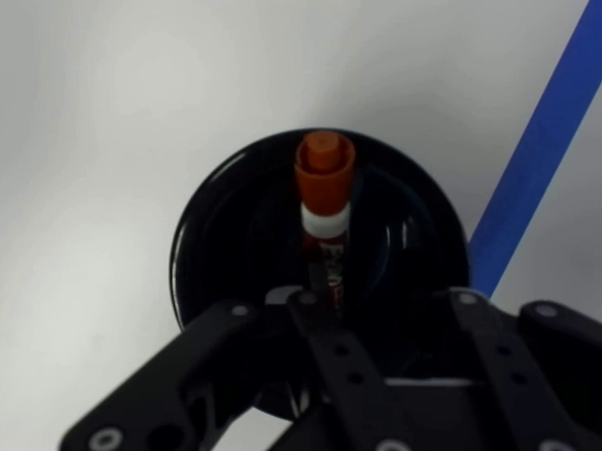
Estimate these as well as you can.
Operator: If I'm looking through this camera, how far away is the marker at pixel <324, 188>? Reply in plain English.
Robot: The depth of the marker at pixel <324, 188> is 5.1 inches.
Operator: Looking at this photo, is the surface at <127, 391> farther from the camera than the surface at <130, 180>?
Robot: no
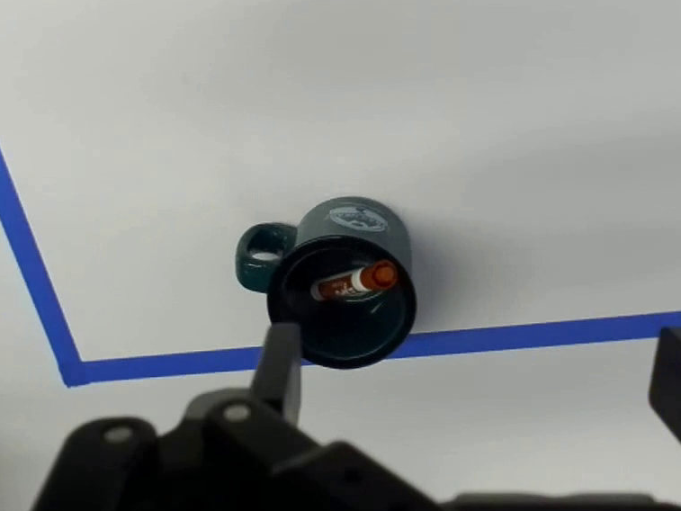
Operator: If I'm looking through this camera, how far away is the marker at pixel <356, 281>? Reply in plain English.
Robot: The depth of the marker at pixel <356, 281> is 17.6 inches.
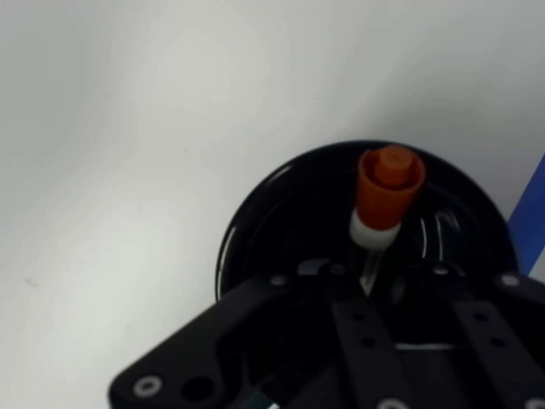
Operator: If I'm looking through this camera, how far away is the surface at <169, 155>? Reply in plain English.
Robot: The depth of the surface at <169, 155> is 9.3 inches.
